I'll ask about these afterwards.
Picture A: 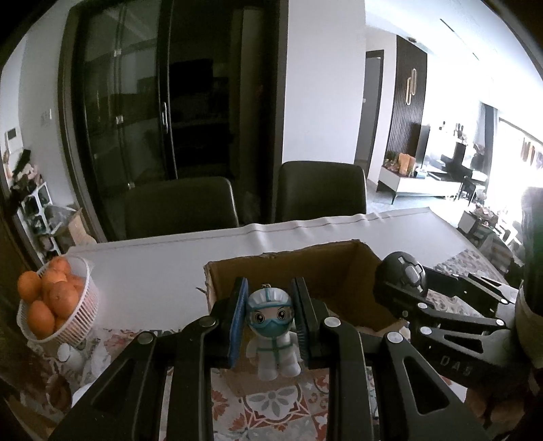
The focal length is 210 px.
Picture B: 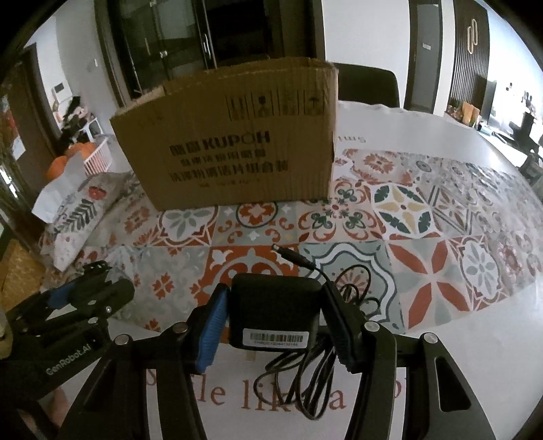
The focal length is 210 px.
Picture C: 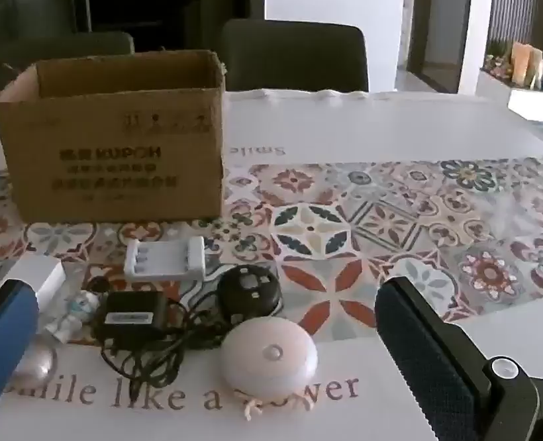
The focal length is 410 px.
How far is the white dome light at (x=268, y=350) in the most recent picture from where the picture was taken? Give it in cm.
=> Approx. 27.4 centimetres.
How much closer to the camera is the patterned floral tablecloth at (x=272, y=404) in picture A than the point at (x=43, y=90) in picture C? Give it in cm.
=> 21.2 centimetres.
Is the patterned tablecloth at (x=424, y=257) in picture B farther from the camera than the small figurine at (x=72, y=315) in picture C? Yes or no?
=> No.
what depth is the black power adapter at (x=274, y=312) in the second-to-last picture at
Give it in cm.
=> Approx. 10.5 centimetres.
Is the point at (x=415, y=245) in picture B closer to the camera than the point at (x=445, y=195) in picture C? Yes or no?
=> Yes.
